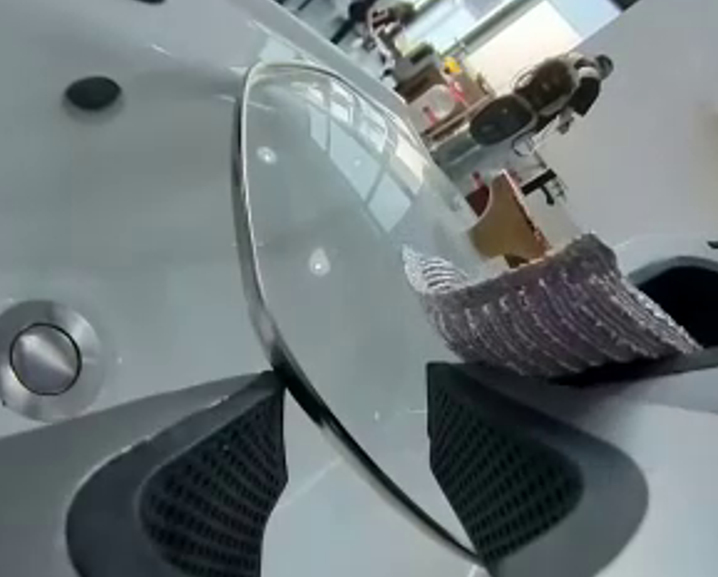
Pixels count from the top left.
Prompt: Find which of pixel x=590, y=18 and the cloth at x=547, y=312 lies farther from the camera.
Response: Pixel x=590, y=18.

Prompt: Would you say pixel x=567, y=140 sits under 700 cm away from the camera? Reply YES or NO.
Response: YES.

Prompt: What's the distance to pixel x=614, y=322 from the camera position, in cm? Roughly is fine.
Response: 8 cm.

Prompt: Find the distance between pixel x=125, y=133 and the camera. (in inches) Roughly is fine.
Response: 5 in.

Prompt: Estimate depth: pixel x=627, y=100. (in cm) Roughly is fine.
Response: 268 cm.

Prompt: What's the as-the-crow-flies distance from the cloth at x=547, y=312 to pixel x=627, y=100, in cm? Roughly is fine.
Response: 389 cm.

